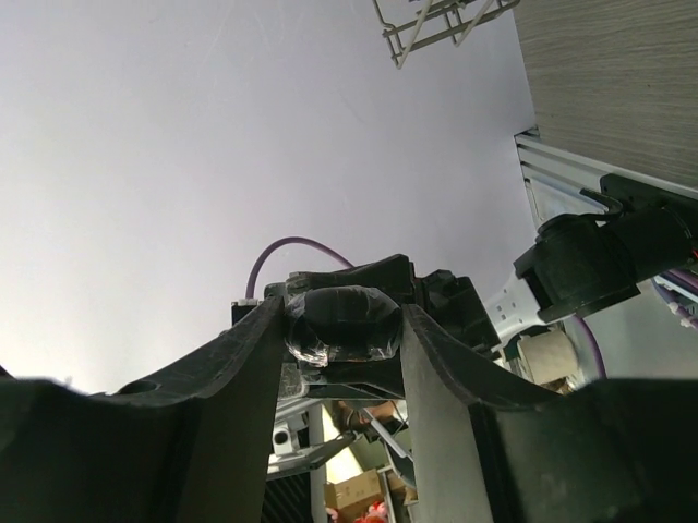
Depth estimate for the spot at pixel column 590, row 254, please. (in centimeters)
Approximately 35.6 centimetres.
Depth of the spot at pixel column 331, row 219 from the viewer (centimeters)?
The camera is 67.6 centimetres from the spot at pixel column 331, row 219.
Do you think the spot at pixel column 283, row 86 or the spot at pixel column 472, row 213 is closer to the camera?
It's the spot at pixel column 283, row 86.
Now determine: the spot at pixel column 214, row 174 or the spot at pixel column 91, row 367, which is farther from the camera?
The spot at pixel column 91, row 367 is more distant.
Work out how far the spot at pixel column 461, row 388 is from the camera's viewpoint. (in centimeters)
Its depth is about 7.4 centimetres.
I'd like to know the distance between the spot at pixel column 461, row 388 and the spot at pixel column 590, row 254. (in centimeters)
I get 33.7 centimetres.
